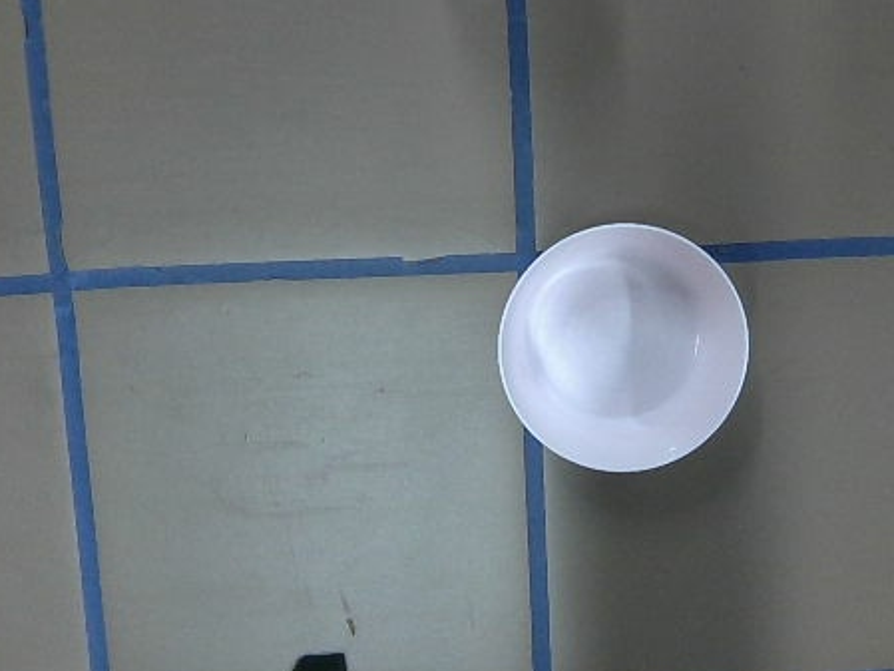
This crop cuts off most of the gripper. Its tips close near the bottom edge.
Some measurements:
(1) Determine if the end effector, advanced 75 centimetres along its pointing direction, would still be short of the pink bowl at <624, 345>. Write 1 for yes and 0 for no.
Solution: 0
